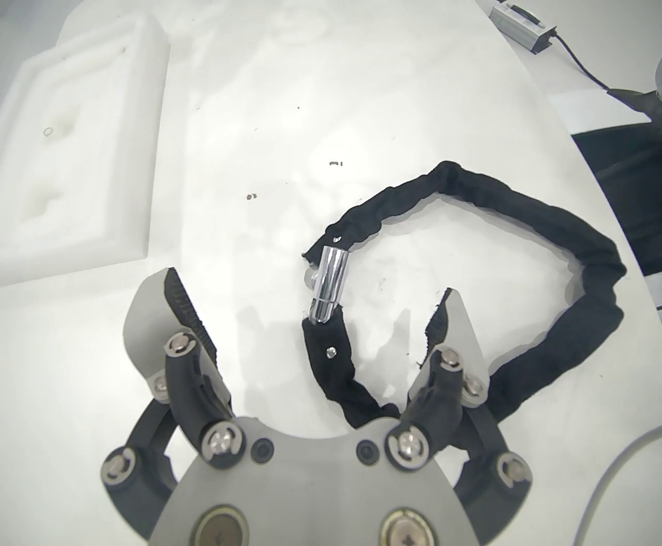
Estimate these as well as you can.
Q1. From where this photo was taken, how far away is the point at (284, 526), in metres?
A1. The depth is 0.046 m.

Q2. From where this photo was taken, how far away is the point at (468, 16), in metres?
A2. The depth is 0.247 m.

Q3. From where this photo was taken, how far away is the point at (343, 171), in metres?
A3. The depth is 0.216 m.

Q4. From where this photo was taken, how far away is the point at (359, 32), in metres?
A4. The depth is 0.258 m.

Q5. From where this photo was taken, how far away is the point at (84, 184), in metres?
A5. The depth is 0.206 m.

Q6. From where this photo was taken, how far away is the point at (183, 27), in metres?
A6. The depth is 0.302 m.

